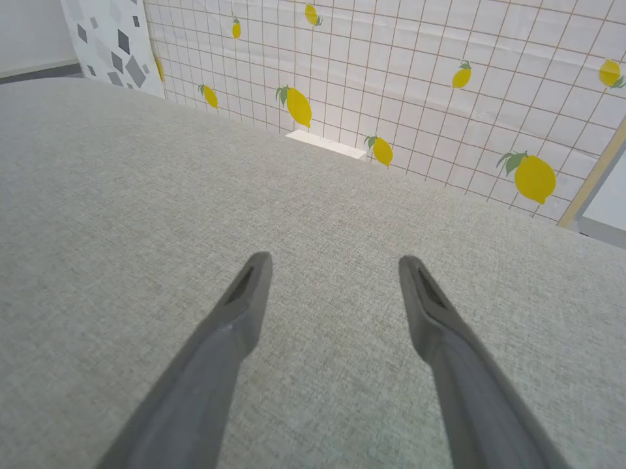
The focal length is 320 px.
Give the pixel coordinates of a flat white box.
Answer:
[327,142]

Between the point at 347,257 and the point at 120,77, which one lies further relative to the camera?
the point at 120,77

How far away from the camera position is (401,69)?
67.0cm

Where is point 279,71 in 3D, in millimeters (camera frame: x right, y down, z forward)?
(-87, -428, 834)

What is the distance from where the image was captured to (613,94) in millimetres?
503

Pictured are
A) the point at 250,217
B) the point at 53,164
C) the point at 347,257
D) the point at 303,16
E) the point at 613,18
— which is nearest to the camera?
the point at 347,257

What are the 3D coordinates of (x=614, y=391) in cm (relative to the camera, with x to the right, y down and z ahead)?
(12.5, 6.5, 12.4)

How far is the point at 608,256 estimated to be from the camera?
0.203 metres

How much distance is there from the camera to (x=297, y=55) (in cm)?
78.4

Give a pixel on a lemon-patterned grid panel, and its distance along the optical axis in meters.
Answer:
(427, 85), 0.659 meters

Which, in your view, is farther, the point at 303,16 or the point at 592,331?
the point at 303,16

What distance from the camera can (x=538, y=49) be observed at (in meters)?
0.530

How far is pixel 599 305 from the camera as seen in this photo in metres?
0.164

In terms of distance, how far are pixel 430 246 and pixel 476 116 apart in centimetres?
57.6

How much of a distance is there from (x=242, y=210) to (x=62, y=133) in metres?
0.203

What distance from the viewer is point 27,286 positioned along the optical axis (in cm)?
14.7

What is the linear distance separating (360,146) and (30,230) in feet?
2.414

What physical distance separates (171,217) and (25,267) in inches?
2.85

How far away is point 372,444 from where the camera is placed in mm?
106
